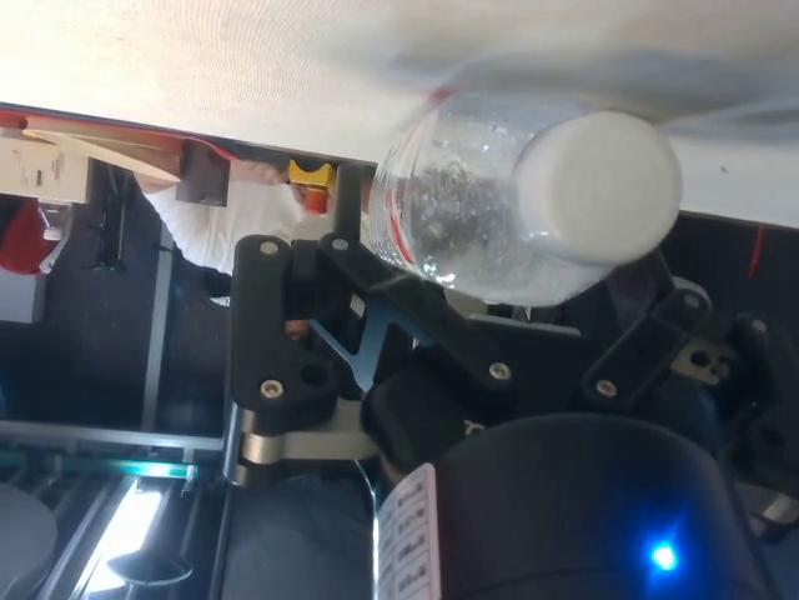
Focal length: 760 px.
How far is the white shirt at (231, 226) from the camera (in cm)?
175.0
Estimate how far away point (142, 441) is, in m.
4.270
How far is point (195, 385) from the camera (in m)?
4.451
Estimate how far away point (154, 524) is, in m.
3.768
